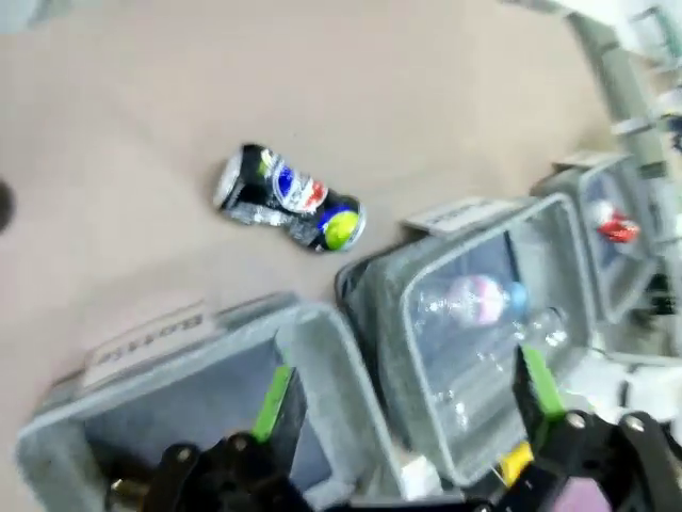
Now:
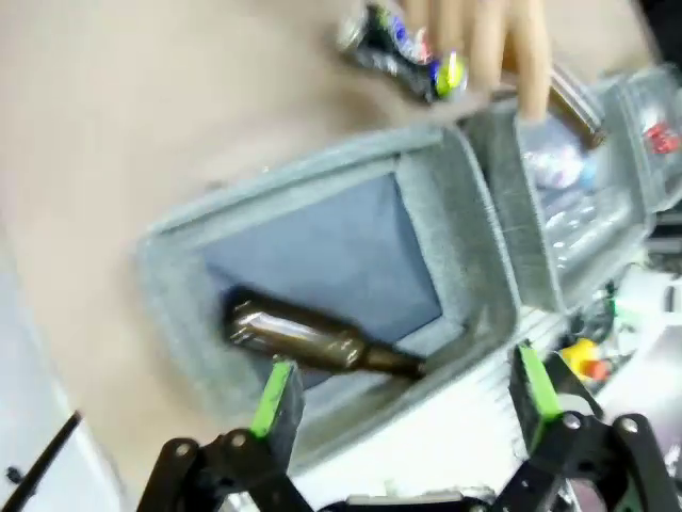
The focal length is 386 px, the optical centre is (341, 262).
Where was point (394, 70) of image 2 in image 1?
[279, 222]
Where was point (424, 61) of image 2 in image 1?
[312, 212]
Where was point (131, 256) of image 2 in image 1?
[23, 413]
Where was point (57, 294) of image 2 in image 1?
out of view
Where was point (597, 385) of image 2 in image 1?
hidden
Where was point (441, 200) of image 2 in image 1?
[327, 364]
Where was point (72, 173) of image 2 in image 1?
out of view
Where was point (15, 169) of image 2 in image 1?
out of view
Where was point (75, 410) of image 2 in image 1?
out of view
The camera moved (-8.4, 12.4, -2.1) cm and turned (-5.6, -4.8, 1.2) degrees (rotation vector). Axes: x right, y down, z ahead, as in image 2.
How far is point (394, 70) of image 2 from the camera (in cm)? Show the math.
Same point in image 1: (279, 222)
Lens distortion: too large to triangulate
Depth by eye ≈ 34.8 cm
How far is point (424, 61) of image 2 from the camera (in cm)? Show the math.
Same point in image 1: (312, 212)
Lens distortion: too large to triangulate
Depth by eye ≈ 33.9 cm
